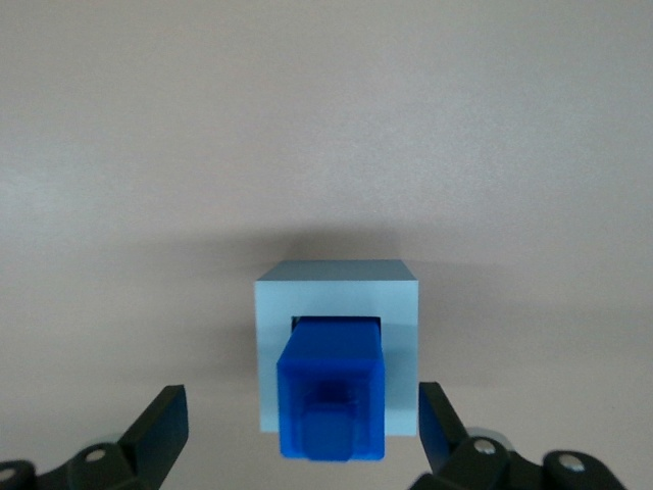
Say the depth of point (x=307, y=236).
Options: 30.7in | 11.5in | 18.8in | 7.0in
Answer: 11.5in
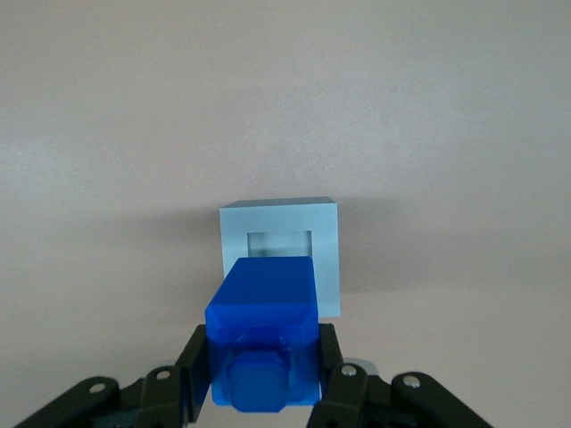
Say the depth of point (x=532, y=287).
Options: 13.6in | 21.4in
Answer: 13.6in
